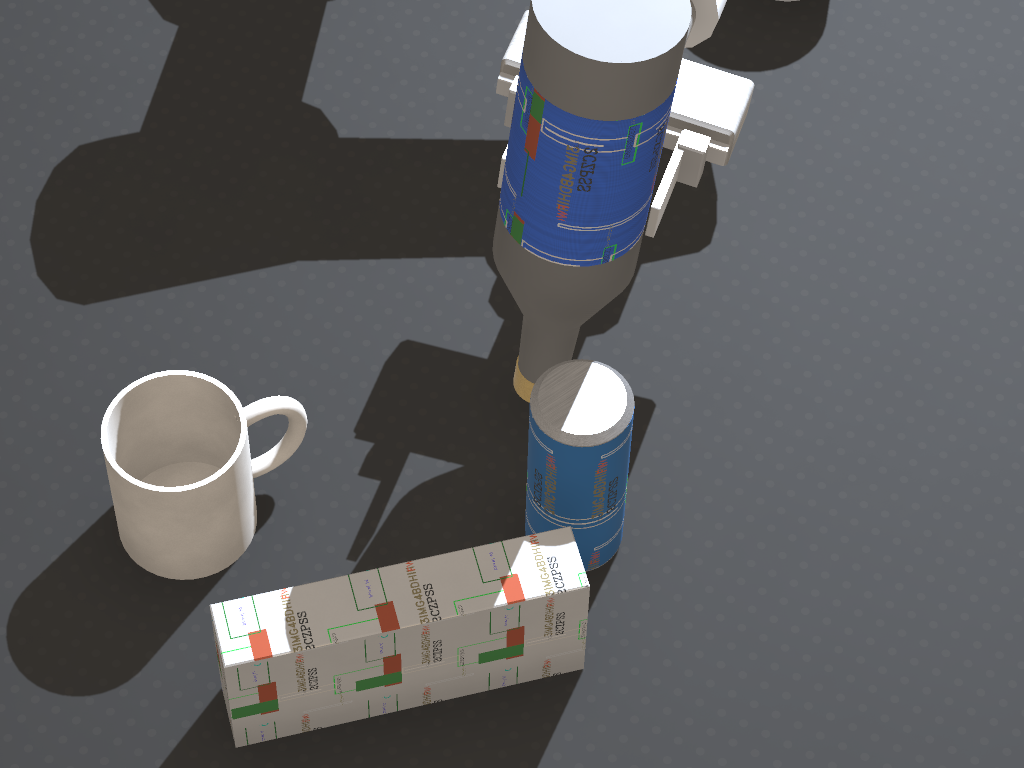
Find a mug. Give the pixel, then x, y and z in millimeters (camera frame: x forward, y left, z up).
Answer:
[182,450], at (1540, 181, -36)

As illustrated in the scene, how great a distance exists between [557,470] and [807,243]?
289mm

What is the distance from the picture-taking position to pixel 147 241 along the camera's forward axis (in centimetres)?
163.9

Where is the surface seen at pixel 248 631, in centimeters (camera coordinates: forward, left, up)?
(139.5, 13.1, -12.3)

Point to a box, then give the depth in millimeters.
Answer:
(401, 635), 1404 millimeters

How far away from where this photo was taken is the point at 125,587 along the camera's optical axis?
1.51 meters

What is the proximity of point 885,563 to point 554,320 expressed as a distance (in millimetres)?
229

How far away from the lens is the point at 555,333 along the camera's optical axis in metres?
1.50

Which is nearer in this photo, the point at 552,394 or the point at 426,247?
the point at 552,394

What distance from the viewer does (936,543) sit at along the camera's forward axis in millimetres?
1532

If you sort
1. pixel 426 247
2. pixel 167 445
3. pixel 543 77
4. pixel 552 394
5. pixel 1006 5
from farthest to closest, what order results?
pixel 1006 5 → pixel 426 247 → pixel 167 445 → pixel 552 394 → pixel 543 77

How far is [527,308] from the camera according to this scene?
147.0cm

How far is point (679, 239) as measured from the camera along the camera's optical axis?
5.400 ft

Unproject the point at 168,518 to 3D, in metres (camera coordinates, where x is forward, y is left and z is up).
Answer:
(1.460, 0.178, -0.070)

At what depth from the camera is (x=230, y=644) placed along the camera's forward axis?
139.0 cm

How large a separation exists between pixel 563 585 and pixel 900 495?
9.31 inches

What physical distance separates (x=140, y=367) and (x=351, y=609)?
0.847ft

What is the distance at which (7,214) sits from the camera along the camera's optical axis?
164.8cm

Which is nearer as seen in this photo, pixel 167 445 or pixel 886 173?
pixel 167 445
